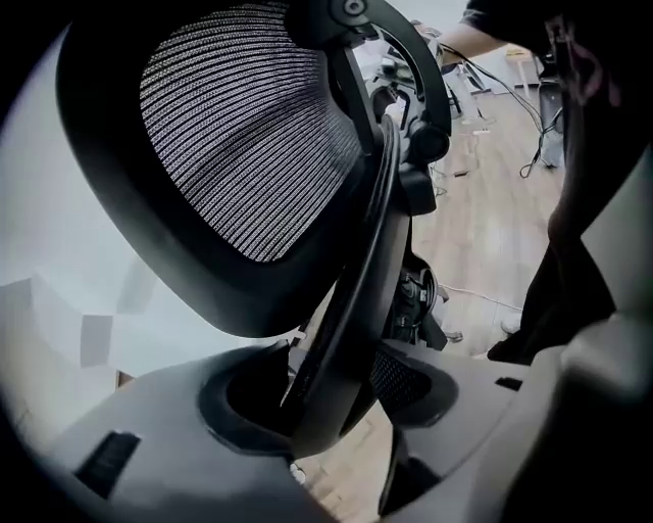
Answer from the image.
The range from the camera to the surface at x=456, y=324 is 28.5 in.
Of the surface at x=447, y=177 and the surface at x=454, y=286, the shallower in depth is the surface at x=454, y=286.
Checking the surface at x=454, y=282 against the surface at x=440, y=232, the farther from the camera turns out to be the surface at x=440, y=232.
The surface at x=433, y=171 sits 47.9 in from the camera.
